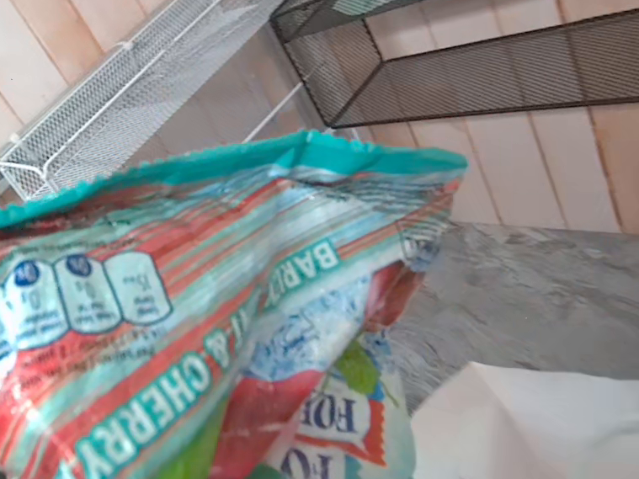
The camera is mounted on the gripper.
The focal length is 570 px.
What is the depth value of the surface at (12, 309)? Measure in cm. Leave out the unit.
7.3
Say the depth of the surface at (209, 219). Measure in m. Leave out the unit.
0.095
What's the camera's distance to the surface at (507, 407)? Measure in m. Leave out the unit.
0.310
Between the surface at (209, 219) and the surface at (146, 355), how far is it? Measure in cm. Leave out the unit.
2.6
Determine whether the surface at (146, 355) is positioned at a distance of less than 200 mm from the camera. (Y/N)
Y.
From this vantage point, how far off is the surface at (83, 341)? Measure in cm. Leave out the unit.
7.5
